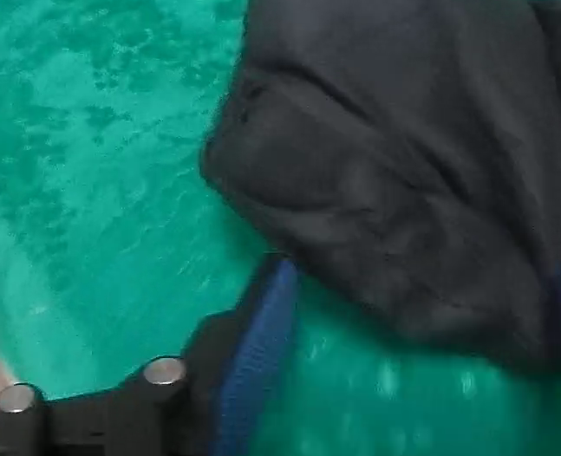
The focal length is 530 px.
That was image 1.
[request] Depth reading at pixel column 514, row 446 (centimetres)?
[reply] 12.0 centimeters.
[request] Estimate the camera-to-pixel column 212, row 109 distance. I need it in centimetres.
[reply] 19.5 centimeters.
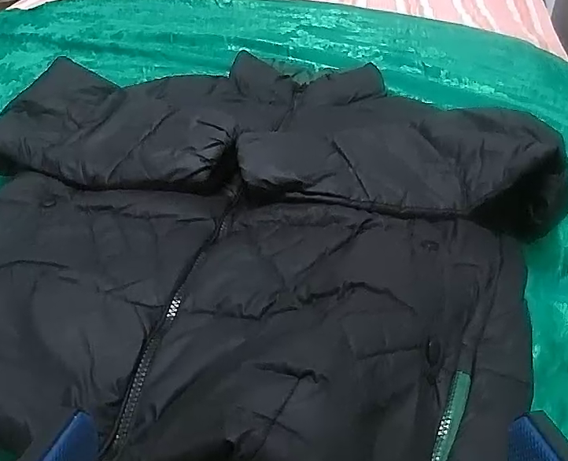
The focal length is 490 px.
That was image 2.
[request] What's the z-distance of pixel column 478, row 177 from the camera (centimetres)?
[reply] 39.1 centimeters.
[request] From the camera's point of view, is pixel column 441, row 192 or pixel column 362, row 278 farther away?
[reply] Pixel column 441, row 192.
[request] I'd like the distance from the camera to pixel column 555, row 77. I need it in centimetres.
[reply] 86.3 centimeters.
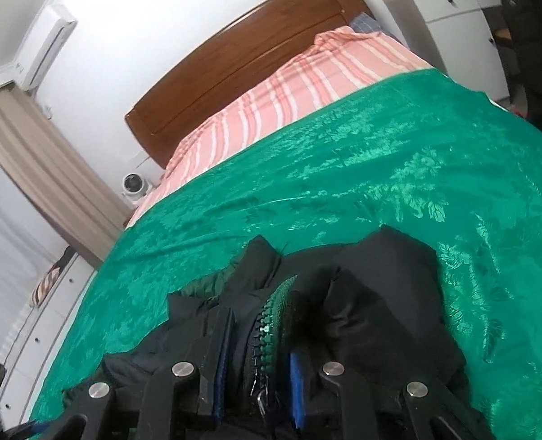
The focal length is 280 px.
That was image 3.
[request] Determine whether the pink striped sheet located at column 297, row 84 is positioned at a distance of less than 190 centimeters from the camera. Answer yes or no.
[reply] Yes.
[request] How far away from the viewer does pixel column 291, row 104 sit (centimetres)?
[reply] 120.9 centimeters.
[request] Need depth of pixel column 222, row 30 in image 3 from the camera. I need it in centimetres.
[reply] 142.5 centimeters.
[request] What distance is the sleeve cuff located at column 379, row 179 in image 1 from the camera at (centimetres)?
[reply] 13.4 centimeters.
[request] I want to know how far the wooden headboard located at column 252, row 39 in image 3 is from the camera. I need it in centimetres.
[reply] 143.1 centimeters.
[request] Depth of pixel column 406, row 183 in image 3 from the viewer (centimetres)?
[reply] 40.2 centimeters.
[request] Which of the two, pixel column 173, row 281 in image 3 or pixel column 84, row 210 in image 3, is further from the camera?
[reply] Pixel column 84, row 210 in image 3.
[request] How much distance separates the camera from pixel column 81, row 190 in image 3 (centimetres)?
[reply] 210.9 centimeters.
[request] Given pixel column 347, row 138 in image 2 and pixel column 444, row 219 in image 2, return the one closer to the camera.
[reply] Pixel column 444, row 219 in image 2.
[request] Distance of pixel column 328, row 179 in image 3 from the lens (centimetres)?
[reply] 55.7 centimeters.
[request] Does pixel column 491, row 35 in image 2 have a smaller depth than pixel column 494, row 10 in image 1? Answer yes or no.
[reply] No.
